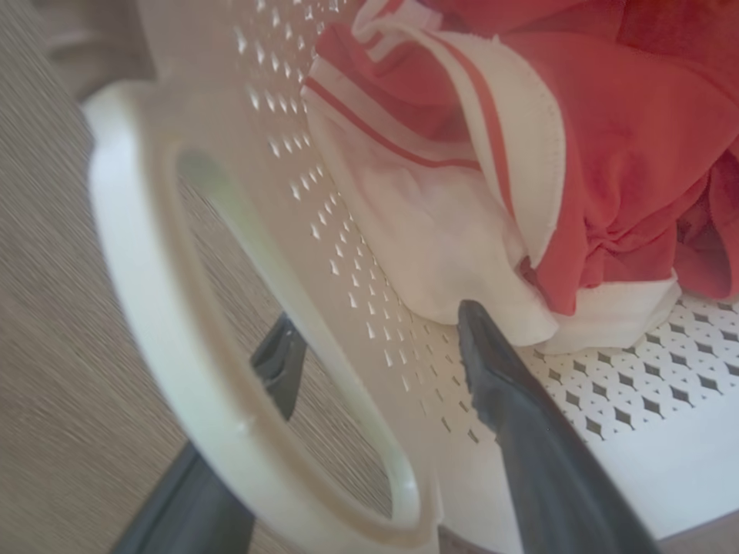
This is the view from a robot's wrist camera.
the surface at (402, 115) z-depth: 5.6 inches
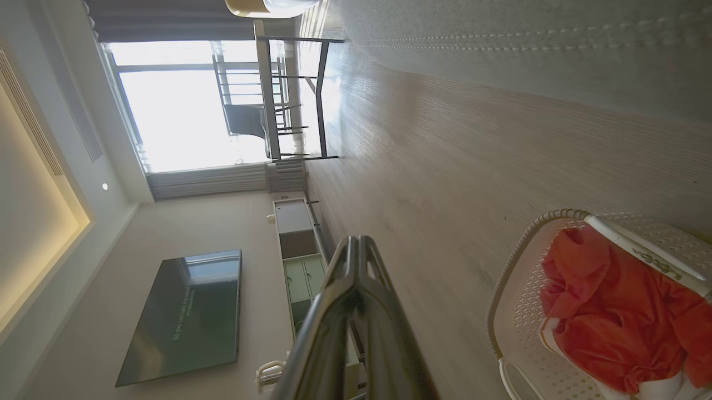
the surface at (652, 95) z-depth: 5.3 inches
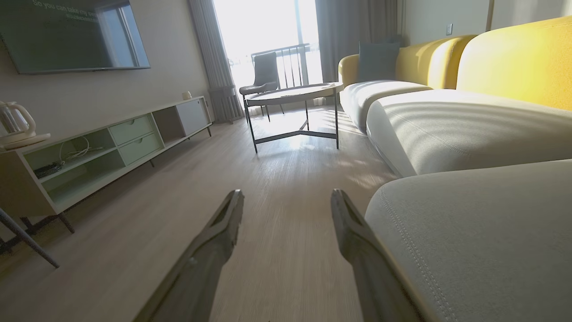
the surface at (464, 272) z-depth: 10.5 inches
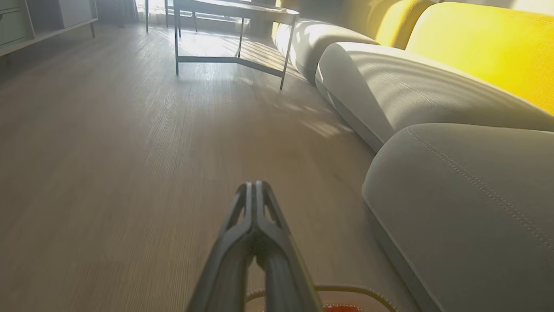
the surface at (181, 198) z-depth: 27.1 inches
